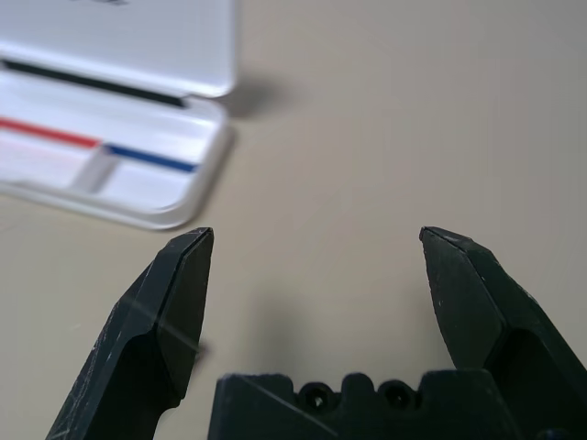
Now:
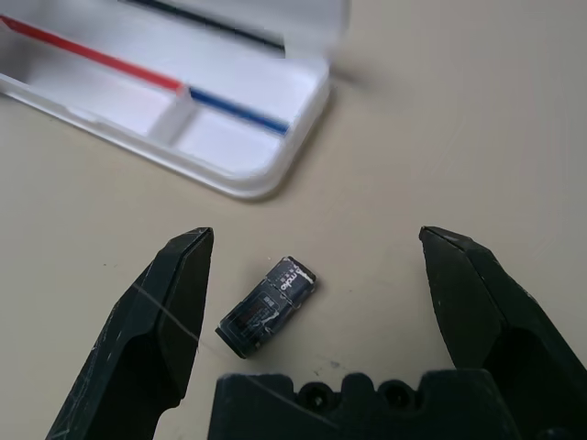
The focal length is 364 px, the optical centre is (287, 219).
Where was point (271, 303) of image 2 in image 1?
hidden
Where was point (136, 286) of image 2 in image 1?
on the gripper
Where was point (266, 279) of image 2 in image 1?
hidden
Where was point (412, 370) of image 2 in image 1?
hidden
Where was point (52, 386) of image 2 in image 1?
out of view
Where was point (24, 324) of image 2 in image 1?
out of view
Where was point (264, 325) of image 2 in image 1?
hidden
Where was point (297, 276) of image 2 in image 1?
hidden
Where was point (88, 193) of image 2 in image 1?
out of view
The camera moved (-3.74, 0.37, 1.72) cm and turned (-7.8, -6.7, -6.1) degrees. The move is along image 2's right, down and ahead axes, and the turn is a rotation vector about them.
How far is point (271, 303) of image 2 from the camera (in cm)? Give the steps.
In image 1: hidden, so can't triangulate
Estimated depth ≈ 14.6 cm
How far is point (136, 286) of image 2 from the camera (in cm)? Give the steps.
In image 1: it moves with the camera, so can't triangulate
Estimated depth ≈ 8.6 cm
